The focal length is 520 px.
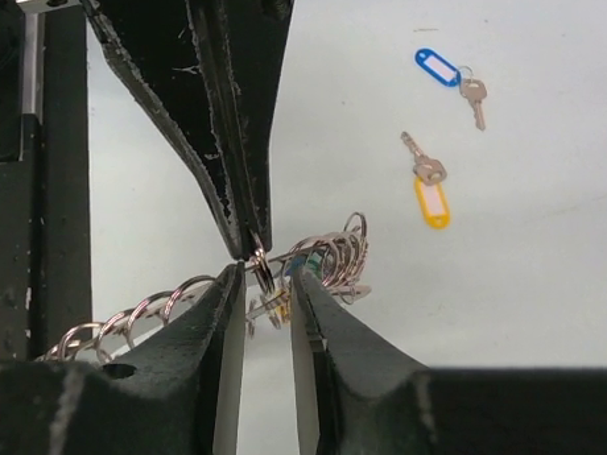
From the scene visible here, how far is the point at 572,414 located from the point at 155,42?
0.098 meters

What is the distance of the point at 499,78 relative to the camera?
49.1 centimetres

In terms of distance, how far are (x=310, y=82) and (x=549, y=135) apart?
22.2 centimetres

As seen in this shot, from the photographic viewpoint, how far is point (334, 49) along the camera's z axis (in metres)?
0.471

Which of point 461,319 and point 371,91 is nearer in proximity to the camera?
point 461,319

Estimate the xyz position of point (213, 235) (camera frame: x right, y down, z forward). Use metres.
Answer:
(-0.069, 0.006, 0.391)

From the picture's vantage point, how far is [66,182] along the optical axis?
390 mm

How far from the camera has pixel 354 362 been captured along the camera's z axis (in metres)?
0.079

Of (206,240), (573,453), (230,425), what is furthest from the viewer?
(206,240)

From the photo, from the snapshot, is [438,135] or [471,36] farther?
[471,36]

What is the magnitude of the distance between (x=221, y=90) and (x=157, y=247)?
281 millimetres

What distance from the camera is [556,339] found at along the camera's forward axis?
0.408 metres

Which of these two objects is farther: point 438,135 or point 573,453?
point 438,135

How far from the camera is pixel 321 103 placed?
44.8 cm

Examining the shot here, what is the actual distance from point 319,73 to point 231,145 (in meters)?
0.352

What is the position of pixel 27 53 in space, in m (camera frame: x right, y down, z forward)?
(-0.230, -0.145, 0.410)

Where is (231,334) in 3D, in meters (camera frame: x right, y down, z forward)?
(-0.015, 0.023, 0.109)

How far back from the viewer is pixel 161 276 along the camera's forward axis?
1.224 feet

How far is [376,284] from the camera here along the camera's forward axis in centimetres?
39.9

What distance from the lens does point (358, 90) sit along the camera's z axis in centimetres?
45.9

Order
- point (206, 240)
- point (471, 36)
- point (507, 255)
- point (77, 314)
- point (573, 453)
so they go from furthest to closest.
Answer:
point (471, 36), point (507, 255), point (206, 240), point (77, 314), point (573, 453)

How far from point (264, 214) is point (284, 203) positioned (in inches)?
10.37

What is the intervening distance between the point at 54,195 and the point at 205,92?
319mm
